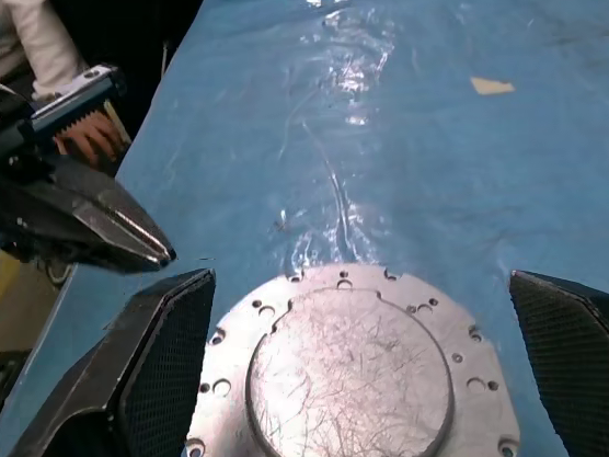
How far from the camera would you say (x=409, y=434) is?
0.092 m

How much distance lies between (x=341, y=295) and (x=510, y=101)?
0.804 feet

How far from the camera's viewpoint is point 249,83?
15.86 inches

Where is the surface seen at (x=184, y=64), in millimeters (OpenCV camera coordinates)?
(-129, -177, 472)

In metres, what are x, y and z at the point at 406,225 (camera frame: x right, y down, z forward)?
(0.055, -0.002, 0.233)

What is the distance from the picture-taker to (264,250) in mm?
241

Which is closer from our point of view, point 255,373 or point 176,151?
point 255,373

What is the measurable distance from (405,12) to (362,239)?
1.056ft

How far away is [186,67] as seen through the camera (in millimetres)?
463

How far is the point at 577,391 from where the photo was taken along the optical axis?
0.075 m

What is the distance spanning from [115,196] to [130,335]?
0.298 ft

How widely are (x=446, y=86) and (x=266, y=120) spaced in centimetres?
14.1

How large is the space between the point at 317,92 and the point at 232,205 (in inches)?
5.63

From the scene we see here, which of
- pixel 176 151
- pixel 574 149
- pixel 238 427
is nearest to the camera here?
pixel 238 427

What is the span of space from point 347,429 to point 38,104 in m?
0.161

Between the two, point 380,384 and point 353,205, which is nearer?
point 380,384

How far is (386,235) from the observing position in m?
0.231

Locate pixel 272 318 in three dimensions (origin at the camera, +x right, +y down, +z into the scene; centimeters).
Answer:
(-0.9, 2.6, 12.4)

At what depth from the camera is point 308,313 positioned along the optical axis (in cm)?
12.0

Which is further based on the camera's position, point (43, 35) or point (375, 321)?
point (43, 35)

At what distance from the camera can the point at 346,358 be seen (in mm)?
107

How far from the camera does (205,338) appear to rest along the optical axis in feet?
0.297

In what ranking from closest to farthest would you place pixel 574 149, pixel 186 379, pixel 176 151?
pixel 186 379 < pixel 574 149 < pixel 176 151
